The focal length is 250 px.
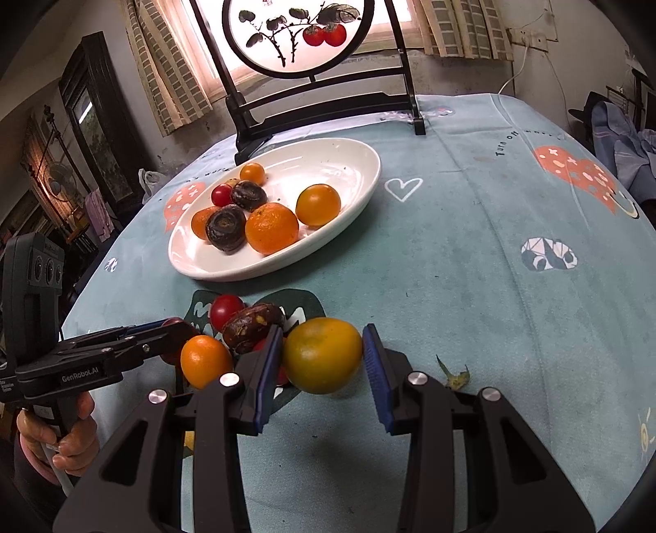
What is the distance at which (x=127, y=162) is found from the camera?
1109mm

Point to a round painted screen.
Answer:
(299,37)

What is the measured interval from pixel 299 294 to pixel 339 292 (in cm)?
3.0

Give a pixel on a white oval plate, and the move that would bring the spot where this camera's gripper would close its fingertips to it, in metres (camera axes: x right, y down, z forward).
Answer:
(352, 163), offset (0.032, -0.162, 0.156)

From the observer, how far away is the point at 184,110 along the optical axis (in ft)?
2.957

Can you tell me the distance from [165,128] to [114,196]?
0.862m

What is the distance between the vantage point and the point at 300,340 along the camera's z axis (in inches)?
4.39

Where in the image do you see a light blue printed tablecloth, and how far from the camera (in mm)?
(471, 267), 159 mm

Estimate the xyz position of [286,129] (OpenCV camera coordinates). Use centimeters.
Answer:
(-7.7, -27.9, 45.1)

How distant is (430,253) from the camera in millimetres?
181

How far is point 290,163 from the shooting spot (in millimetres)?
340

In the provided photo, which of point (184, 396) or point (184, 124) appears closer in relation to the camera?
point (184, 396)

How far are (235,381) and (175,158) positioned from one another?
1.653 m

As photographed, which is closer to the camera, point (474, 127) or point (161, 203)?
point (474, 127)

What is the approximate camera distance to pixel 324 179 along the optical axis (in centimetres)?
29.4

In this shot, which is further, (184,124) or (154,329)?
(184,124)

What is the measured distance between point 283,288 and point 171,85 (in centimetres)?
127.9

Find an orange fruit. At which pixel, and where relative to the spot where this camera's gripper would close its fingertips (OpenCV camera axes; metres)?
[204,361], offset (-0.078, 0.023, 0.012)

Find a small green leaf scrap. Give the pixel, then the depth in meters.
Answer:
(452, 379), 0.114 meters

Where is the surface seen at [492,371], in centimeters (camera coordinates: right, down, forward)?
(9.4, 5.8, 11.0)

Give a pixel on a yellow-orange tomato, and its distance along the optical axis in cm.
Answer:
[322, 354], 10.5 cm

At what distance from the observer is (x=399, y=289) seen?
0.169 m

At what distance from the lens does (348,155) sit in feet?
0.961
